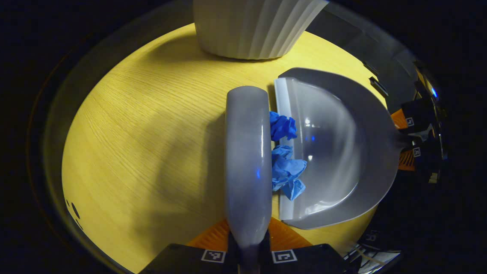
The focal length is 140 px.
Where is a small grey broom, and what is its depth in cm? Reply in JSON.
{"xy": [248, 160], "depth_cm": 10.5}
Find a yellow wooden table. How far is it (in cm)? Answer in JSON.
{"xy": [147, 143], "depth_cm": 14.0}
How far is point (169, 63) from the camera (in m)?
0.158
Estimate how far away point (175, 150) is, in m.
0.147
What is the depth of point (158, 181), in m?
0.137
